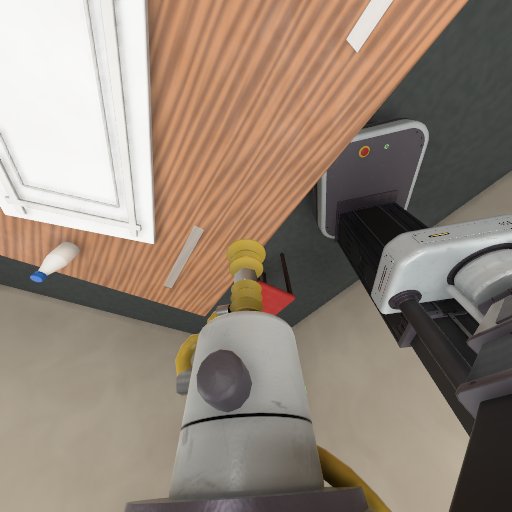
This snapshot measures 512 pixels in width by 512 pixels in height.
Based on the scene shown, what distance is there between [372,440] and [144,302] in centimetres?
213.0

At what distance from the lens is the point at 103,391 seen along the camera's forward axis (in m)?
1.638

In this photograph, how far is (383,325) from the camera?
149.8 cm

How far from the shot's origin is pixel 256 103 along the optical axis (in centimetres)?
38.5

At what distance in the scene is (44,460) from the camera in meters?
1.279

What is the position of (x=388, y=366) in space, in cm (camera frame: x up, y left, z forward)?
(-77.1, -92.5, 136.4)

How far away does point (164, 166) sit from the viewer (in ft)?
1.490

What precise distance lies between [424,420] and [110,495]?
2080 mm

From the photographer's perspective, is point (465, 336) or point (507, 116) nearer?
point (465, 336)

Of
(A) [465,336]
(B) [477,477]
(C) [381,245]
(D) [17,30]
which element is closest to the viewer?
(B) [477,477]

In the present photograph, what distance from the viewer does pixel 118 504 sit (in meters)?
1.323

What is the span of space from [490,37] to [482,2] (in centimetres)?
14.4

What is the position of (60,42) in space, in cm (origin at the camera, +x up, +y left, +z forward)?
(34.2, 31.3, 31.3)

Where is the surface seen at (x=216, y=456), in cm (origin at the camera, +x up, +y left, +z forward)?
(-4.4, 0.9, 4.3)

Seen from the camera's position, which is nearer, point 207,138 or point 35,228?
point 207,138

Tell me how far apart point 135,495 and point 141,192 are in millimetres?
2143

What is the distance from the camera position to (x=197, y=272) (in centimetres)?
68.0

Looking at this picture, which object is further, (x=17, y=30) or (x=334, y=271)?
(x=334, y=271)

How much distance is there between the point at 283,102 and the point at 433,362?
32.03 inches

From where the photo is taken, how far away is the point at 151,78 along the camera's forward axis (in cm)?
35.7

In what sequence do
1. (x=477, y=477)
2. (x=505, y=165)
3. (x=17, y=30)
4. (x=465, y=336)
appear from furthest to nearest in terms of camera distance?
(x=505, y=165), (x=465, y=336), (x=17, y=30), (x=477, y=477)

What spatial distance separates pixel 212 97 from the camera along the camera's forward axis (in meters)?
0.377

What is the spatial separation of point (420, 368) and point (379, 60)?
5.186ft
